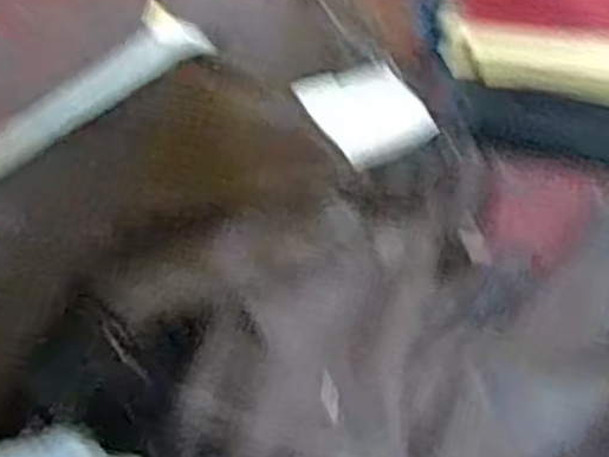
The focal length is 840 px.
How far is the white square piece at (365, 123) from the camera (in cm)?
78.3
